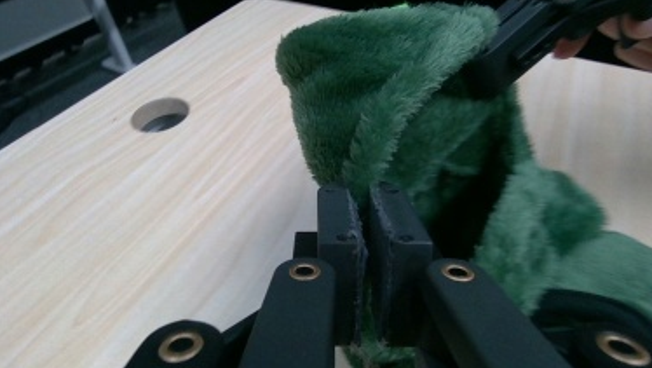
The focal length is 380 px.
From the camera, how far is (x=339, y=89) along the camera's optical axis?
0.128m

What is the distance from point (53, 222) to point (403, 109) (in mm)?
251

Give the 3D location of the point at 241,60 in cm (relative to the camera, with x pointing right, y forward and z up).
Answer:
(-8.6, 38.4, 12.6)

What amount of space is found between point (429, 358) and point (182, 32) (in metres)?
2.077

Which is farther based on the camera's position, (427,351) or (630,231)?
(630,231)

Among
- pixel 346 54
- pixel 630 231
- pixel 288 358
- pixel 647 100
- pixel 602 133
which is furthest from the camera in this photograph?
pixel 647 100

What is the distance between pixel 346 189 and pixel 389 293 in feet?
0.112

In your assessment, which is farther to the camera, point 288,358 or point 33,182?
point 33,182

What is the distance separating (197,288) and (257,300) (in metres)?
0.035

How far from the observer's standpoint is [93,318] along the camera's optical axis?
201 millimetres

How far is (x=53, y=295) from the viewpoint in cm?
21.1

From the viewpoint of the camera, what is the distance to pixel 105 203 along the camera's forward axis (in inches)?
10.14

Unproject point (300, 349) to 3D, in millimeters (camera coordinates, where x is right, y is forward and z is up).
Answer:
(-4, 53, -23)

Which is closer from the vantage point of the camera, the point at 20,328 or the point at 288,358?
the point at 288,358

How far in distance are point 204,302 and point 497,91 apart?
0.180 meters

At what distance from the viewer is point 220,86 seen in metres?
0.354

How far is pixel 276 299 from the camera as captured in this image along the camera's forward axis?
0.208 ft

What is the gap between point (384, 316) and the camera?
0.081m

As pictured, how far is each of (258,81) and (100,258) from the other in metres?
0.208

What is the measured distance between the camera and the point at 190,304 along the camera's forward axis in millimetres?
205

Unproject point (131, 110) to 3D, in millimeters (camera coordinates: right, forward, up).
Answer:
(-172, 332, 65)

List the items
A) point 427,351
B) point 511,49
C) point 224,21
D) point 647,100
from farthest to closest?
point 224,21, point 647,100, point 511,49, point 427,351

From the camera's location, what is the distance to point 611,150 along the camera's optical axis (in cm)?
28.2
